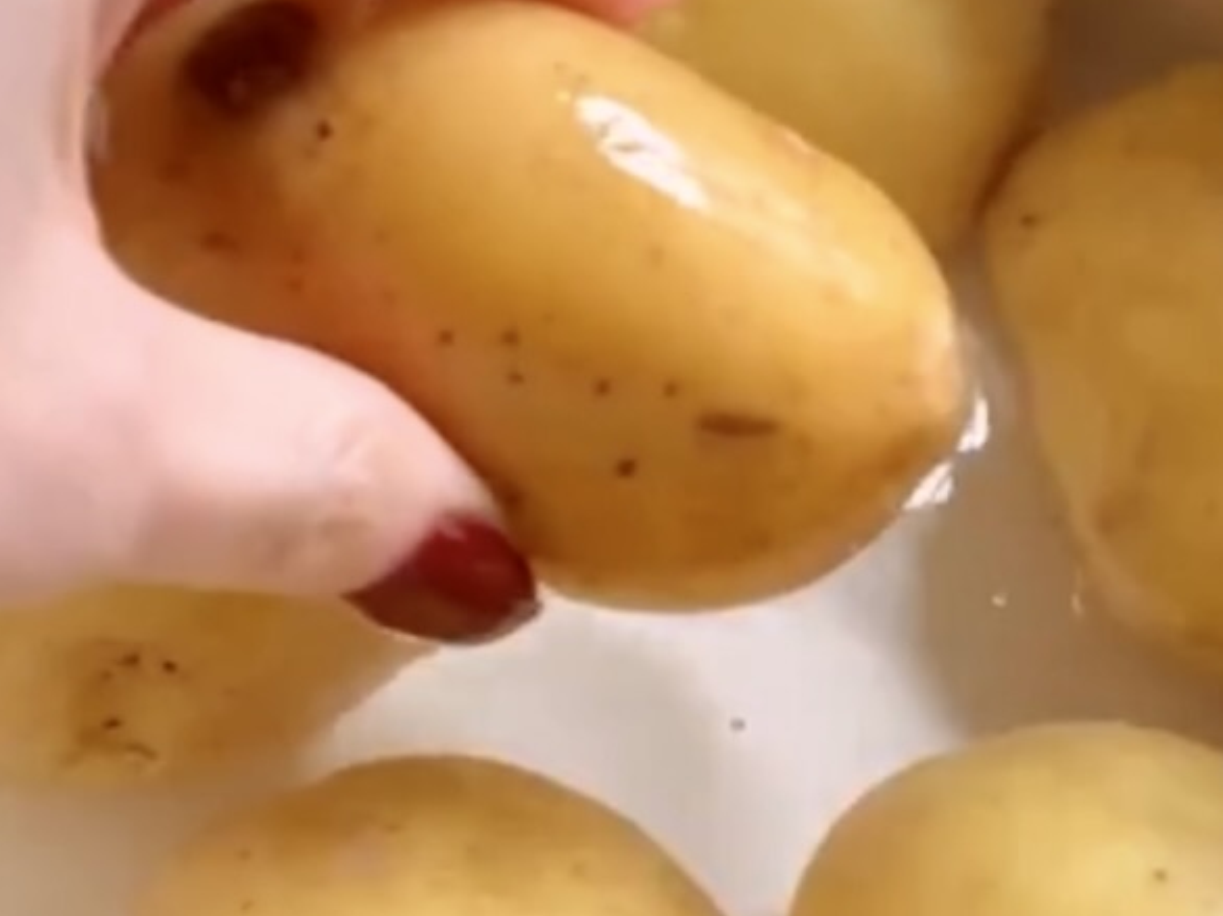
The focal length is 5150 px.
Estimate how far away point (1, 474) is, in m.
0.450
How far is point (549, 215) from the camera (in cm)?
52.7
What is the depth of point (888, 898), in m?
0.524
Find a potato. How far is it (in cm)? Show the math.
Pixel: (547, 270)
Edge pixels: (130, 46), (923, 470)
Size in the image = √((923 − 130)² + (470 − 46)²) = 899 px
Actual size ≈ 9.3 cm
Depth = focal length × actual size / size in the image = 5150 × 9.3 / 899 = 53.3 cm
